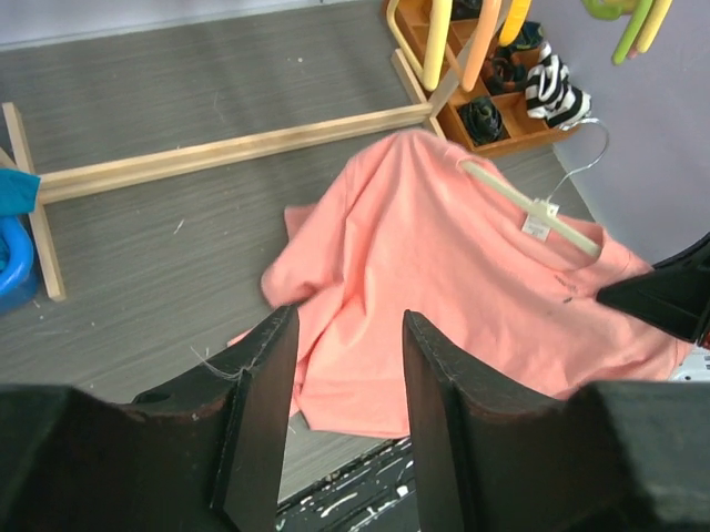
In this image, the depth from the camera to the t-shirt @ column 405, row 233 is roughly 50.3 cm.
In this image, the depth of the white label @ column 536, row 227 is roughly 42.3 cm.
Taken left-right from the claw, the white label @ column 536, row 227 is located 17.9 cm right.
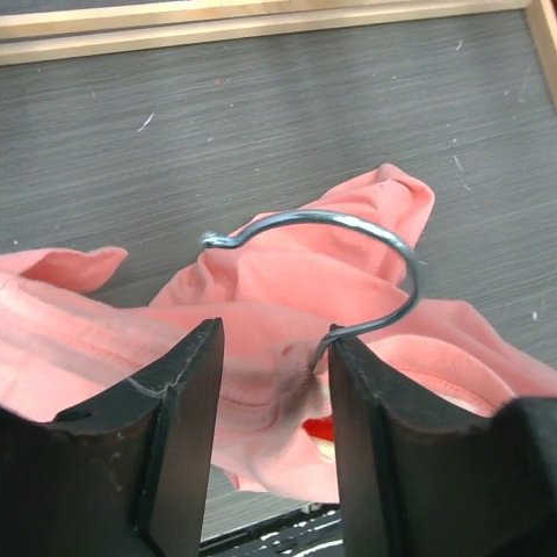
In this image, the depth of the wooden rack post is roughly 40.7 cm.
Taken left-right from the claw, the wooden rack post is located 22.9 cm left.
